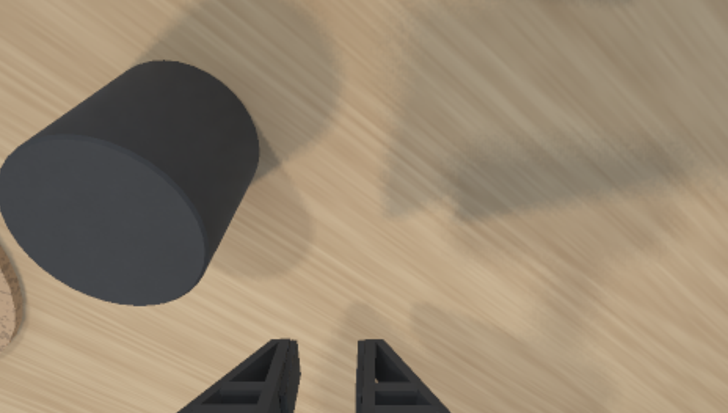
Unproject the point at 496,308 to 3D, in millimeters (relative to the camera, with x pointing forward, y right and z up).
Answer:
(142, 39, -30)

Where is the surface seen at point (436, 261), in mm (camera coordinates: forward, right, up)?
(134, 20, -15)

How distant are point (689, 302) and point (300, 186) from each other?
0.371 ft

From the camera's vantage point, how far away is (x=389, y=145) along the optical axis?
0.118 m

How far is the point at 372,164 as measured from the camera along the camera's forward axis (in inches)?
4.76

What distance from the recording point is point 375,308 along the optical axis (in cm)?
14.5

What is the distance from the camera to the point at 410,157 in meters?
0.119

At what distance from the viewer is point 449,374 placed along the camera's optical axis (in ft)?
0.520

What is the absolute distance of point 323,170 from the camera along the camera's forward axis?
123 mm

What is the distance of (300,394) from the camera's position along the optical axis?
169mm

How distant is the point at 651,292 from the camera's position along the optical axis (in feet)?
0.442
